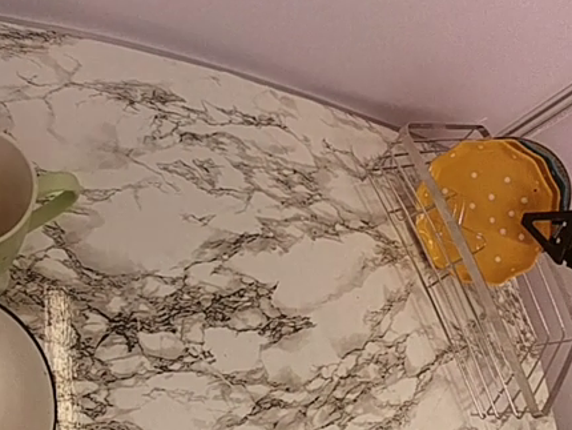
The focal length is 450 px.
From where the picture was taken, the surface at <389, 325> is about 50.9 cm away.
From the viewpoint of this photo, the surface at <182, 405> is 32.3 cm away.
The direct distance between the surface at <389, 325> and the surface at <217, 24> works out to 41.2 cm.
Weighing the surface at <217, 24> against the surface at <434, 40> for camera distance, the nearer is the surface at <217, 24>.
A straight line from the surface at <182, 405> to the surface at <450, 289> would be 44.4 cm long.
